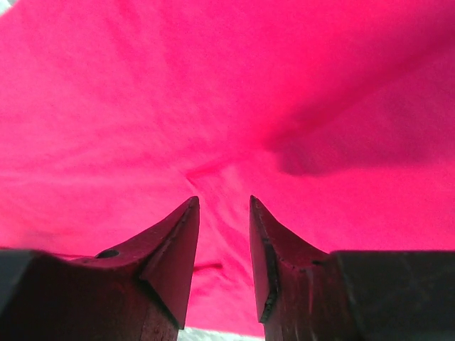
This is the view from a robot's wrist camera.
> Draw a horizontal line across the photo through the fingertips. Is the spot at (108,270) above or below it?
below
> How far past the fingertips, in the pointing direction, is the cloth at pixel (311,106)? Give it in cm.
3.7 cm
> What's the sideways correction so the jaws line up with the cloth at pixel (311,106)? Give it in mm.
right by 46 mm
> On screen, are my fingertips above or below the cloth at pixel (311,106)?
below
